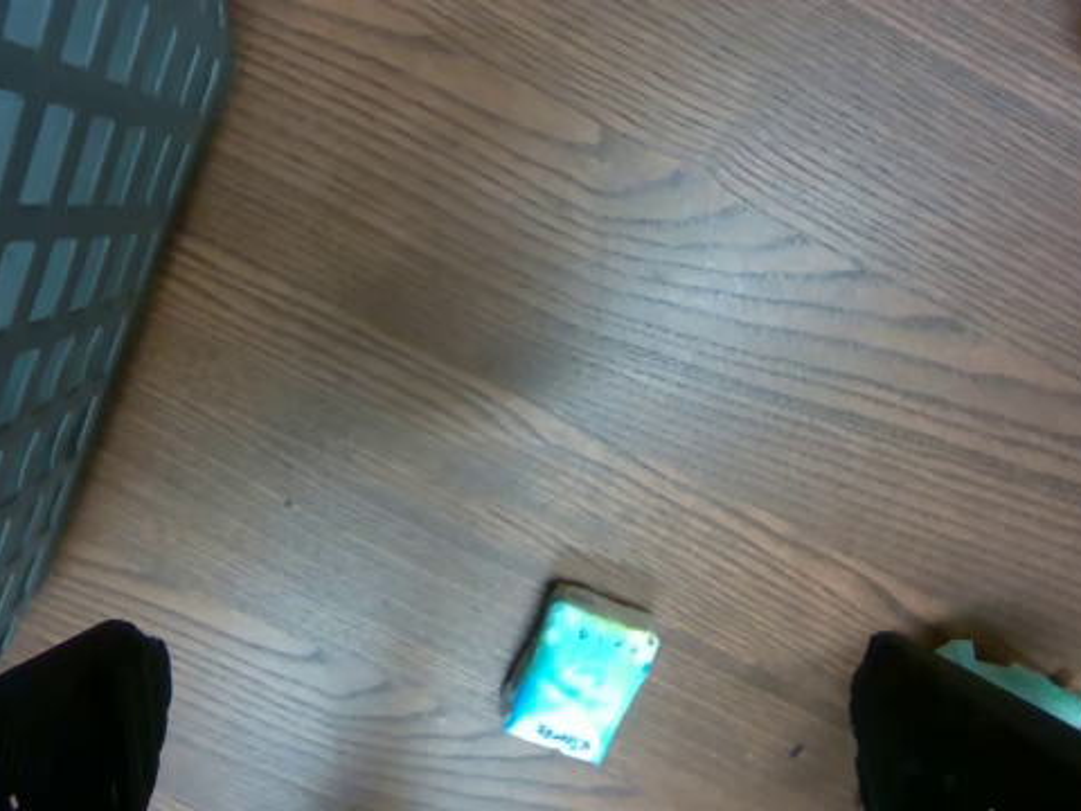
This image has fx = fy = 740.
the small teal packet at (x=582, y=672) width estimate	5.4 cm.
